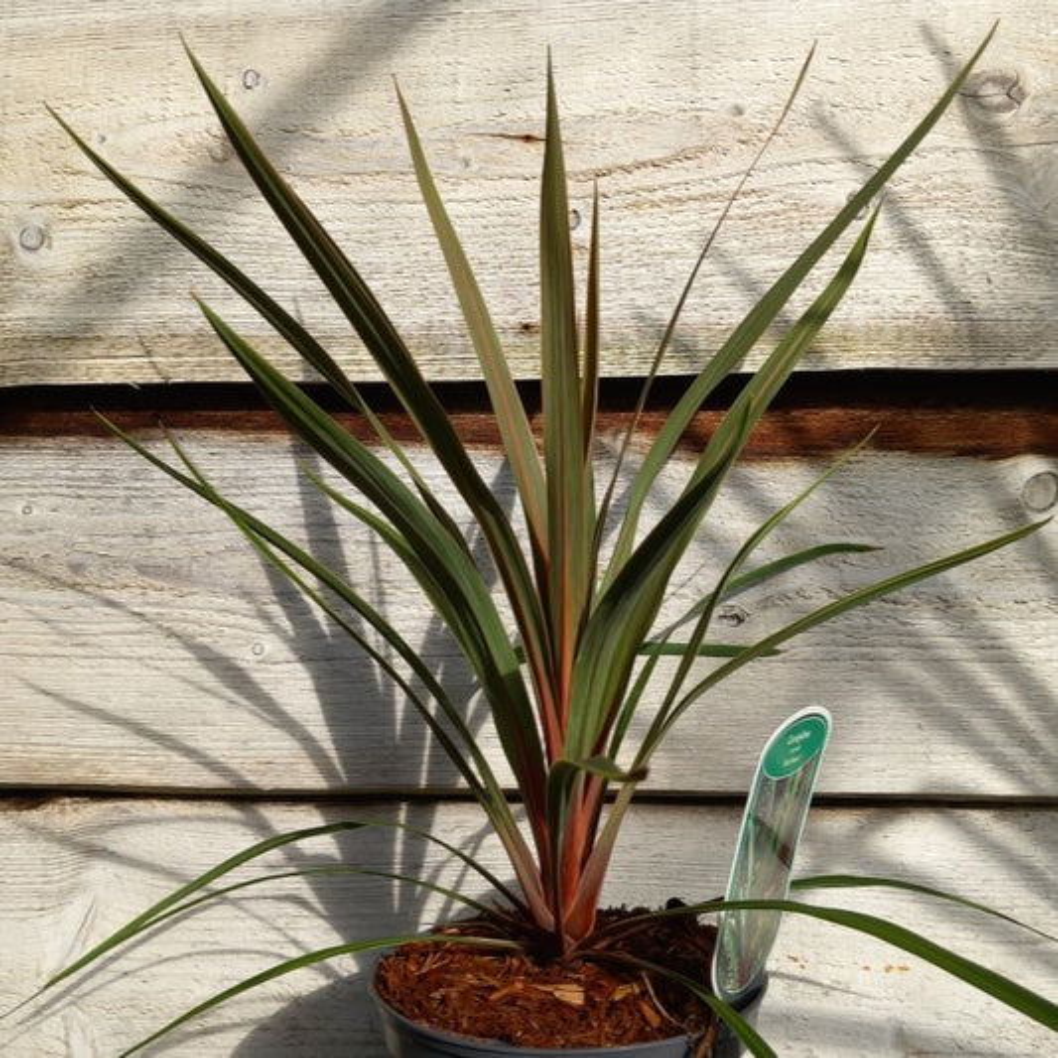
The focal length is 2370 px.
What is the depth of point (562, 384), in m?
0.89
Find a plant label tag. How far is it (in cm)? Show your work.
Pixel: (767, 848)
Endpoints: (725, 1001), (806, 709)
Size in the image = sqrt((806 - 725)^2 + (1001 - 709)^2) = 303 px
True size ≈ 11.6 cm
Distance = focal length * true size / size in the image = 2370 * 11.6 / 303 = 90.7 cm
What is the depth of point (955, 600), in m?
1.05
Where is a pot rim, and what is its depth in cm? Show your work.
Pixel: (536, 1051)
Endpoints: (386, 1015), (763, 995)
Size in the image = sqrt((763 - 386)^2 + (1015 - 995)^2) = 378 px
True size ≈ 14.6 cm
Distance = focal length * true size / size in the image = 2370 * 14.6 / 378 = 91.5 cm
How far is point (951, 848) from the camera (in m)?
1.06
